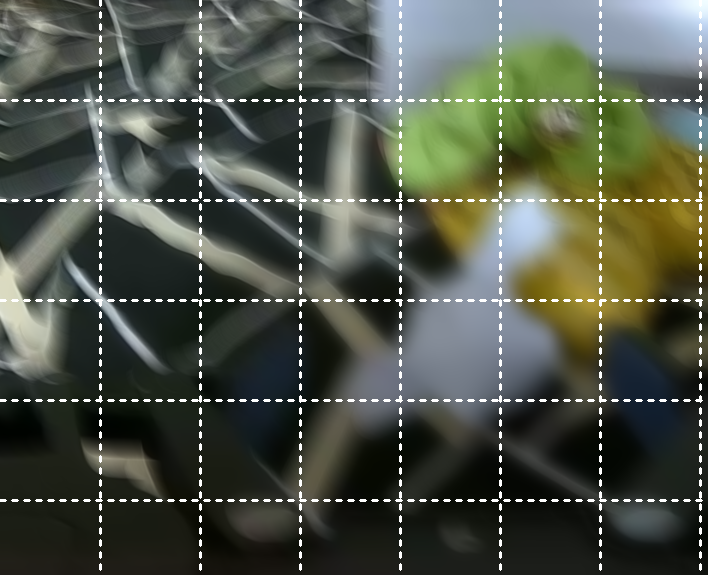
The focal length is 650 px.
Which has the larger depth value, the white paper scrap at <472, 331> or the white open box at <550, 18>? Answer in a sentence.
The white open box is further away.

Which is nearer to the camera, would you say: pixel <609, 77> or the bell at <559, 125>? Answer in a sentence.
That's the bell at <559, 125>.

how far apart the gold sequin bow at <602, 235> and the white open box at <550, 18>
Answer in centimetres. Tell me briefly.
Around 25.9 cm, point to point.

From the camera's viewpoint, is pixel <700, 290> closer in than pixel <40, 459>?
no

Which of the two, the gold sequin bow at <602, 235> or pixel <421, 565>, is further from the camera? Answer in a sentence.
That would be the gold sequin bow at <602, 235>.

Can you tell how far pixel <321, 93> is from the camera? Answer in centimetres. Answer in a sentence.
It's 30.0 cm away.

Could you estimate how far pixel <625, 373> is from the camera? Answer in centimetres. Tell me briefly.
Roughly 12.4 cm from the viewpoint.

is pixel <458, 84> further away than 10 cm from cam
yes

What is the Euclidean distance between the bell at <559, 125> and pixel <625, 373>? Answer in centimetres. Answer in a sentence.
My estimate is 7.8 cm.

